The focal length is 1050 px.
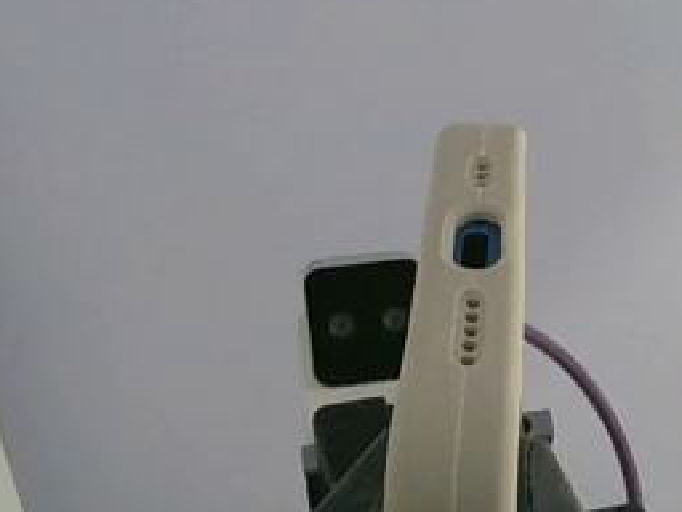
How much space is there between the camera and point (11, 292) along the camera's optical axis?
81.5cm

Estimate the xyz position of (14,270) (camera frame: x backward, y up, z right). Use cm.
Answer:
(-81.4, -1.3, -23.6)

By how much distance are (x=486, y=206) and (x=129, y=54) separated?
0.710m

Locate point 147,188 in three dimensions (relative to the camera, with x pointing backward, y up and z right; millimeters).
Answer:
(-811, 49, -139)

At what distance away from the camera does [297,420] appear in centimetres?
82.5

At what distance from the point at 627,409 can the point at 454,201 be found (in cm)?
74.5

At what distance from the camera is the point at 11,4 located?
0.803 m

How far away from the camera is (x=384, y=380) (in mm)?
354

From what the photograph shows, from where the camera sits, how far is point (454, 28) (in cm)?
80.5

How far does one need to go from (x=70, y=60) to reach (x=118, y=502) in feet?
1.090

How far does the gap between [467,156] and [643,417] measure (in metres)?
0.744

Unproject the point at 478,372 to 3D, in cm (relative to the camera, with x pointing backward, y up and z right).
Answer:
(-10.7, -1.2, 1.4)

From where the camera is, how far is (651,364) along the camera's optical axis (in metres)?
0.829

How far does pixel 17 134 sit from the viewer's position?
0.808m

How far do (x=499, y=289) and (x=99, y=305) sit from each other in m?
0.728

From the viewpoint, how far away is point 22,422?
0.822 m

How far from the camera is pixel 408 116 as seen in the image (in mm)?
808
